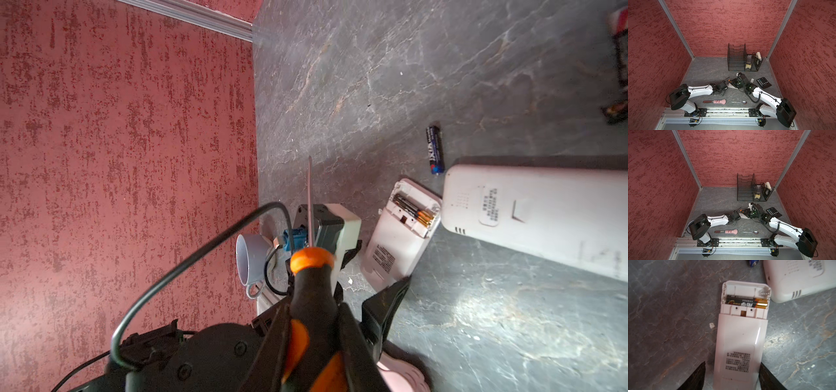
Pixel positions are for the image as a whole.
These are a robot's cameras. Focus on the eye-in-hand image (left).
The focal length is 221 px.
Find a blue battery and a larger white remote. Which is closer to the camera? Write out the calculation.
Blue battery: pixel (435, 150), depth ≈ 20.5 cm
Larger white remote: pixel (537, 217), depth ≈ 14.1 cm
Compare the depths: 14.1 < 20.5
Answer: larger white remote
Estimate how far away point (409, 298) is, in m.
0.24
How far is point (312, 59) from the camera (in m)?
0.38
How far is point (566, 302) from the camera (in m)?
0.14
